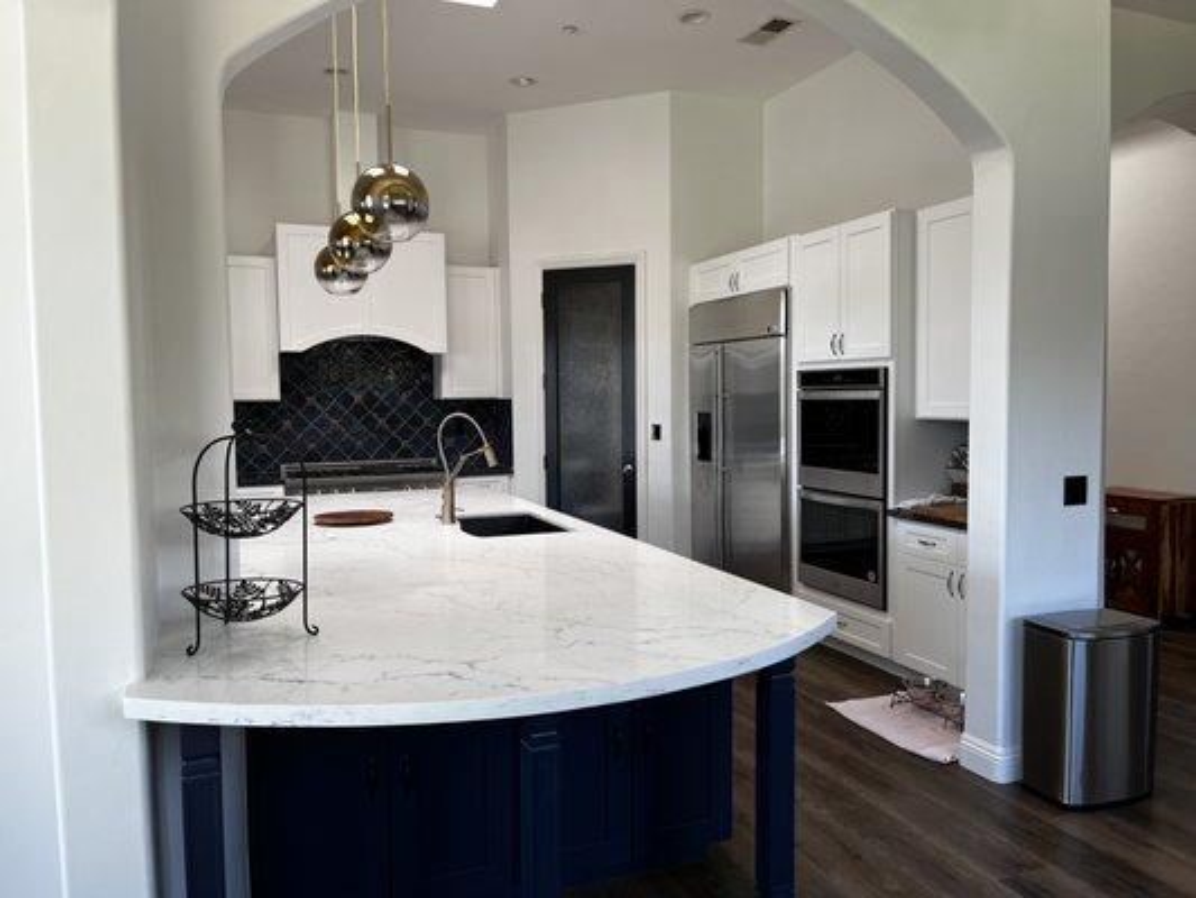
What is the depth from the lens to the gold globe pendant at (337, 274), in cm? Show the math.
Edges: (315, 256), (361, 289)
Physical span across the view ≈ 23.7 cm
Apparent span = √((361 - 315)² + (289 - 256)²) = 57 px
Focal length ≈ 930 px
Depth = focal length · physical span / apparent span = 930 · 23.7 / 57 = 386.7 cm
